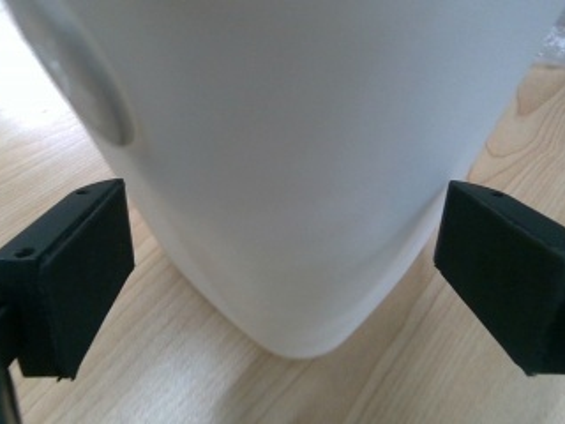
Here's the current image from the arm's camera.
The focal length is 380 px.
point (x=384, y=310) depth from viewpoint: 16.4 centimeters.
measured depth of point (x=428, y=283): 17.0 centimeters.
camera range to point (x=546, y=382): 14.5 centimeters.
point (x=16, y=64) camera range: 29.9 centimeters.
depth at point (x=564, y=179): 20.2 centimeters.
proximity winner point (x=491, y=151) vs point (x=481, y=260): Point (x=481, y=260).
